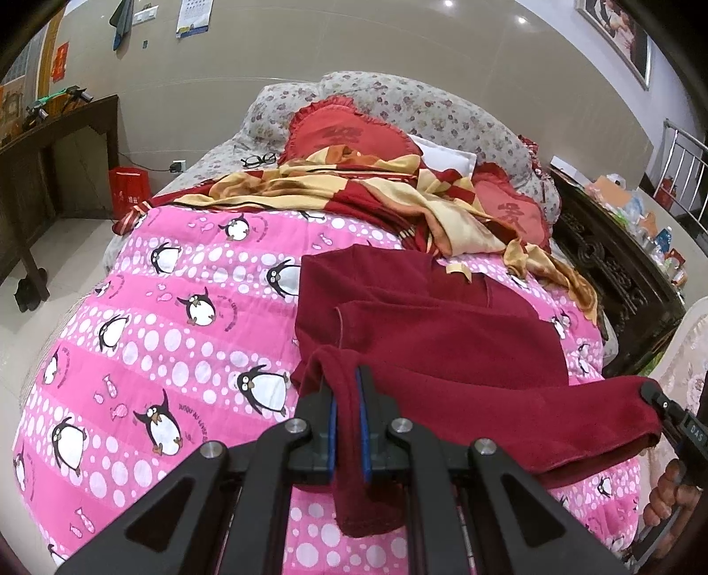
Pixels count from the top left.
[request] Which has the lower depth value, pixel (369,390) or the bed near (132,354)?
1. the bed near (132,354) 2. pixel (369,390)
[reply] 2
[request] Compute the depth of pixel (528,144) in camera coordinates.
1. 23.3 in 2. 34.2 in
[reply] 2
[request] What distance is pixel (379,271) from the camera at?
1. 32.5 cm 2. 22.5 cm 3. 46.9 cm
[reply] 1
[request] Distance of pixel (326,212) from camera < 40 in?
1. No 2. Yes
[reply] 2
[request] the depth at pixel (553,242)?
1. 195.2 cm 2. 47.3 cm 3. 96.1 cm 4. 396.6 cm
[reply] 3
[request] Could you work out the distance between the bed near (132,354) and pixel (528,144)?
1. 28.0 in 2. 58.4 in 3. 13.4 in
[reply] 2
